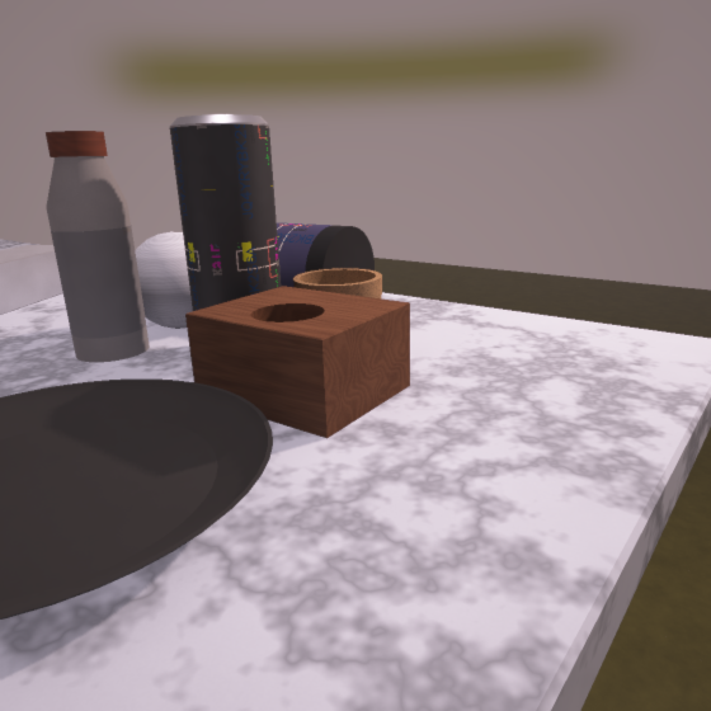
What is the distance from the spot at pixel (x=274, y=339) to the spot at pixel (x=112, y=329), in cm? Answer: 15 centimeters
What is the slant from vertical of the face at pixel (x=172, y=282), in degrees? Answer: 9 deg
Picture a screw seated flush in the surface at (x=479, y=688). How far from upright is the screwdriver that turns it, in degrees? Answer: 0 deg
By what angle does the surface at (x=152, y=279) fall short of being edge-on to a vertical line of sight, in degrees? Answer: 12 deg
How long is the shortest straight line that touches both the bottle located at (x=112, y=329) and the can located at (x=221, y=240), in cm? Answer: 4 centimeters
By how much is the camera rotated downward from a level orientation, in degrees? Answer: 19 deg
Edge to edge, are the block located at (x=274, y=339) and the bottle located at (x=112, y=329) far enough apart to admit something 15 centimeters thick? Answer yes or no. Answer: No
